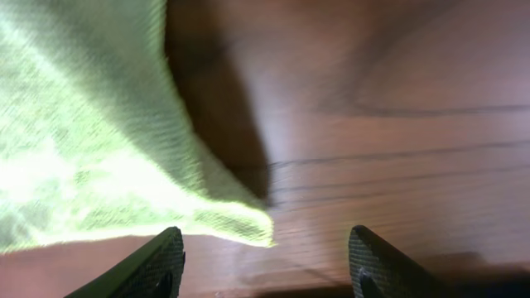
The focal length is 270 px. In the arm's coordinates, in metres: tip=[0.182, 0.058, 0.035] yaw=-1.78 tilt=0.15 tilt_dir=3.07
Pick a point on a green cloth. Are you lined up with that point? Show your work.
Green cloth: at (111, 172)
Going straight down, the gripper lands at: (260, 162)
Gap right in the image: about -0.078 m
Gap up in the image: about -0.005 m
Image right, in the arm's axes = (cos(yaw), sin(yaw)) = (cos(-1.78), sin(-1.78)) = (-0.208, -0.978)
Image up, in the arm's axes = (-sin(yaw), cos(yaw)) = (0.978, -0.208)
Move = gap right * image right + gap up * image up = -0.078 * (-0.208, -0.978) + (-0.005) * (0.978, -0.208) = (0.011, 0.077) m
Target = tip + move = (0.182, 0.058) + (0.011, 0.077) = (0.193, 0.135) m
Length of the move = sqrt(0.011^2 + 0.077^2) = 0.078 m
Lined up (within 0.02 m)? 0.078 >= 0.02, so no
